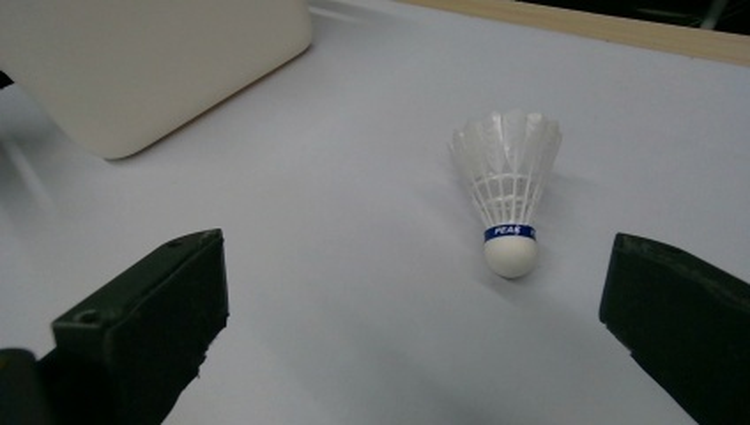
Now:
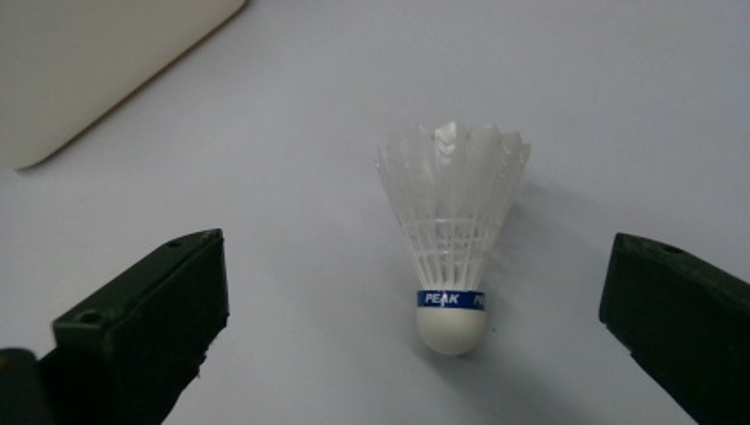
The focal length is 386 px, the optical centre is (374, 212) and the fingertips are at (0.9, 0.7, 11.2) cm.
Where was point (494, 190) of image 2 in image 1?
[542, 157]
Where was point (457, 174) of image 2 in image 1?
[519, 143]
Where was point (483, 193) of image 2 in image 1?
[536, 159]
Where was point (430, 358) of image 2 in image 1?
[491, 285]
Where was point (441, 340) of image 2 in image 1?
[504, 263]
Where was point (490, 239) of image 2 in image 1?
[539, 195]
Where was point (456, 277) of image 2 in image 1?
[516, 216]
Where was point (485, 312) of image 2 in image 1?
[537, 246]
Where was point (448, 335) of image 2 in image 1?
[511, 257]
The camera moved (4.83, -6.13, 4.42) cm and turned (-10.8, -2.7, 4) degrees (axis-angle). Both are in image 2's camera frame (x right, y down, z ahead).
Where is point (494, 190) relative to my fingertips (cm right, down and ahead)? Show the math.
Match in image 1: (542, 157)
Lens distortion: small
With the camera's turn undone = (542, 157) rotated by (10.8, 2.7, -4) degrees = (566, 64)
Shift in y = 64 - 190 = -126 px
Pixels from centre = 64 - 212 = -148 px
Depth = (focal length · move down - pixels from centre · move ahead) / shift = (386 · (-6.13) - (-148) · 4.42) / (-126) = (-2366.18 - (-654.16)) / (-126) = -1712.02 / (-126) = 13.6 cm
Right of the camera = (x - centre x) · depth / focal length = (494 - 374) · 13.6 / 386 = 4.2 cm
Down from the camera = (y - centre y) · depth / focal length = (190 - 212) · 13.6 / 386 = -0.8 cm
From the fingertips = (right, down, depth) - fingertips = (4.2, -0.8, 13.6) - (0.9, 0.7, 11.2) = (3.3, -1.5, 2.4) cm
Would closing now pinch that exact spot? no
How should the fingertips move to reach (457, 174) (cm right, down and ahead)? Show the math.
Match in image 1: (519, 143)
Lens distortion: small
With the camera's turn undone = (519, 143) rotated by (10.8, 2.7, -4) degrees = (541, 50)
Shift in y = 50 - 174 = -124 px
Pixels from centre = 50 - 212 = -162 px
Depth = (focal length · move down - pixels from centre · move ahead) / shift = (386 · (-6.13) - (-162) · 4.42) / (-124) = (-2366.18 - (-716.04)) / (-124) = -1650.14 / (-124) = 13.3 cm
Right of the camera = (x - centre x) · depth / focal length = (457 - 374) · 13.3 / 386 = 2.9 cm
Down from the camera = (y - centre y) · depth / focal length = (174 - 212) · 13.3 / 386 = -1.3 cm
From the fingertips = (right, down, depth) - fingertips = (2.9, -1.3, 13.3) - (0.9, 0.7, 11.2) = (2.0, -2.0, 2.1) cm
Would closing now pinch that exact spot? no
